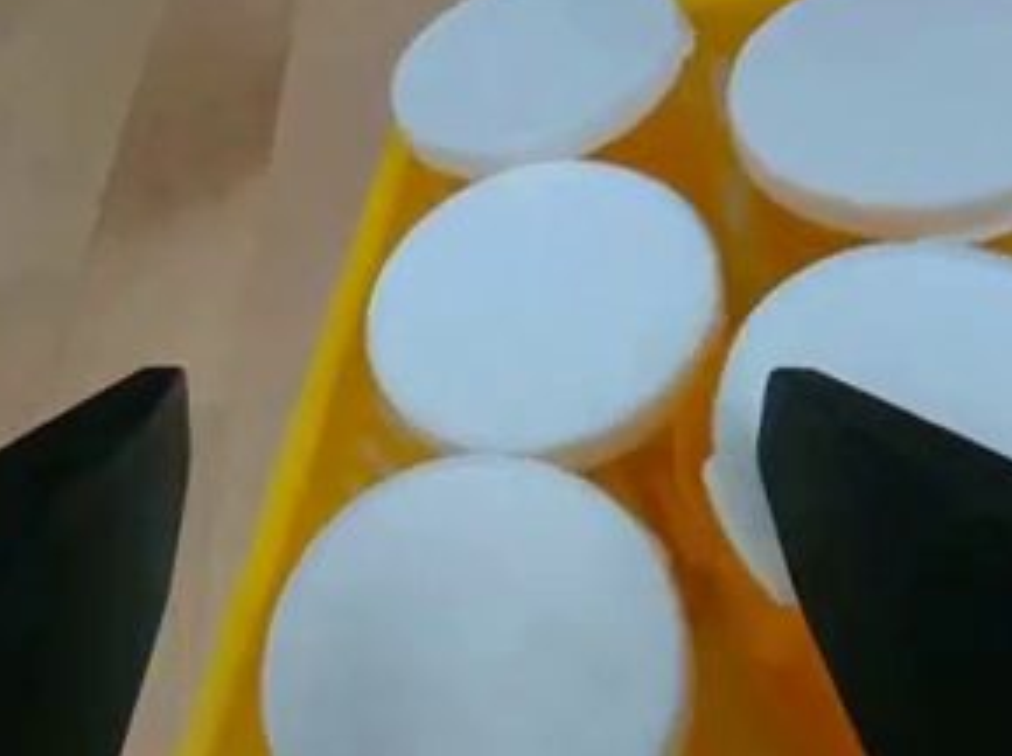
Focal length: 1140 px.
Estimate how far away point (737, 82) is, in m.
0.152
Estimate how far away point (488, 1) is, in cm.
18.1
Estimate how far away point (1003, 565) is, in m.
0.078
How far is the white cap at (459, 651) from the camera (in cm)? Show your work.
True span ≈ 4.4 cm
Opposite edges: (264, 651), (688, 651)
Apparent span = 688 - 264 = 424 px
Distance from the camera = focal length · true span / apparent span = 1140 · 4.4 / 424 = 11.8 cm
